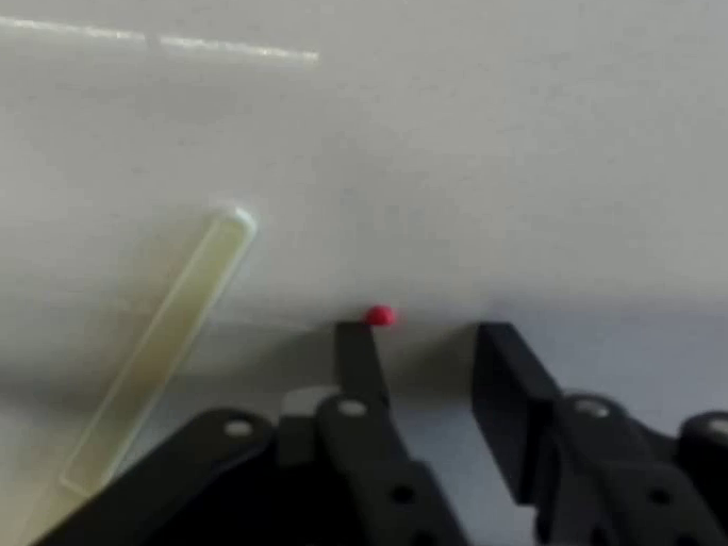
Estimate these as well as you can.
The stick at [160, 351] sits 16.9 centimetres from the camera.
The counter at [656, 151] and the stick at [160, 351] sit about 10.9 centimetres from each other.
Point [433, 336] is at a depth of 17.1 centimetres.
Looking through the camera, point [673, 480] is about 10.4 centimetres away.
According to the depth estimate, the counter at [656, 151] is 15.7 centimetres from the camera.
